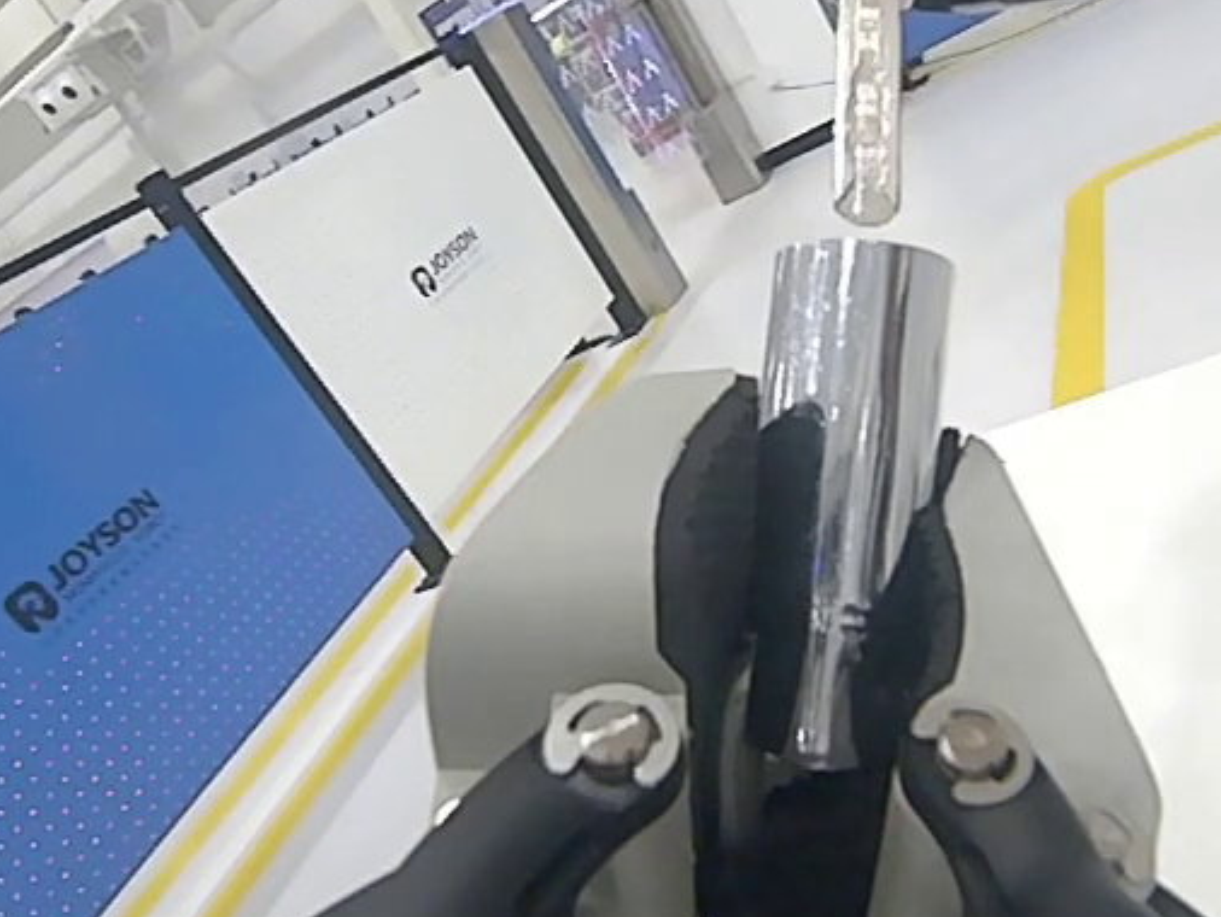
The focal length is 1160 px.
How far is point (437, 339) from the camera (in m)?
3.316
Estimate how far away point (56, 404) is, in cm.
227.6
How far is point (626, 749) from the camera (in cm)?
8.4
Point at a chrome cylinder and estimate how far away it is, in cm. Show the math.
Pixel: (855, 329)
Endpoints: (818, 769), (865, 240)
Size in the image = √((865 − 818)² + (769 − 240)²) = 531 px
True size ≈ 5.2 cm
Depth = focal length × true size ÷ size in the image = 1160 × 5.2 ÷ 531 = 11.4 cm
